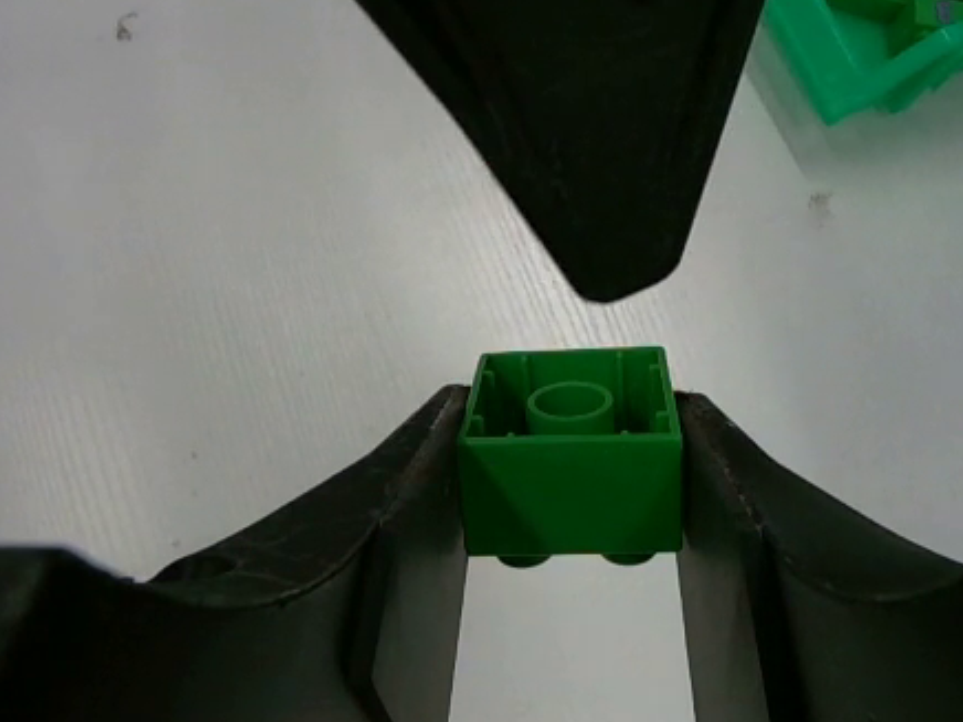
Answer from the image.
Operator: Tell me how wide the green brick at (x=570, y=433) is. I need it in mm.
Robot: 31
